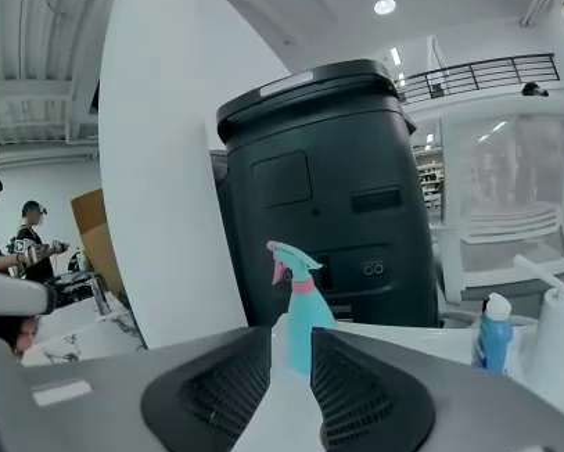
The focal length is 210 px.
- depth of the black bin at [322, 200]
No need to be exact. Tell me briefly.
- Somewhere near 48 cm.
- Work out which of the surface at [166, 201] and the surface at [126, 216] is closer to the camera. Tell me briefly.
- Should be the surface at [126, 216].
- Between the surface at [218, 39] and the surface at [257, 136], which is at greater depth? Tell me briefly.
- Farther: the surface at [218, 39]
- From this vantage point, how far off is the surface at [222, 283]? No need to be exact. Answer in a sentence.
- It's 54 cm away.
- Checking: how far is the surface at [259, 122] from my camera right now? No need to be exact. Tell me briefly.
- Roughly 52 cm.
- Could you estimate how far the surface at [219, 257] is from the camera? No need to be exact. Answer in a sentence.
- I'd say 54 cm.
